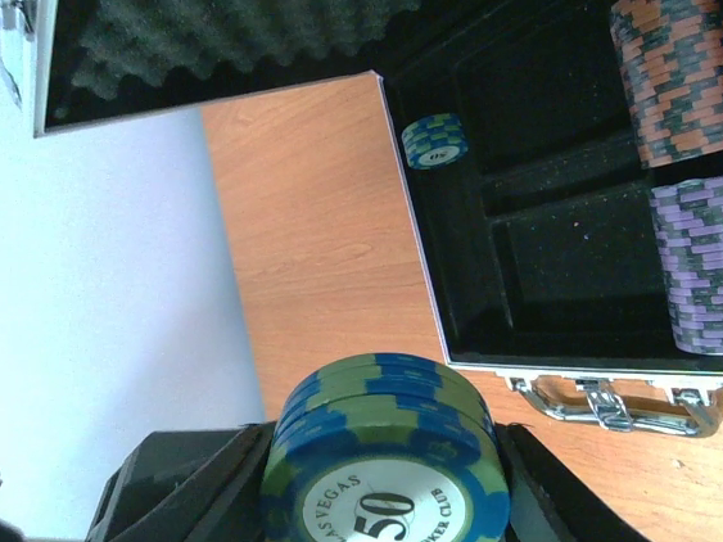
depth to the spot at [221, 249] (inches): 29.1
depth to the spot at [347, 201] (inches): 17.7
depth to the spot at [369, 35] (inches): 11.6
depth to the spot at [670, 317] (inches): 8.3
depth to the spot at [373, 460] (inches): 2.8
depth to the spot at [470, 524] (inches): 2.9
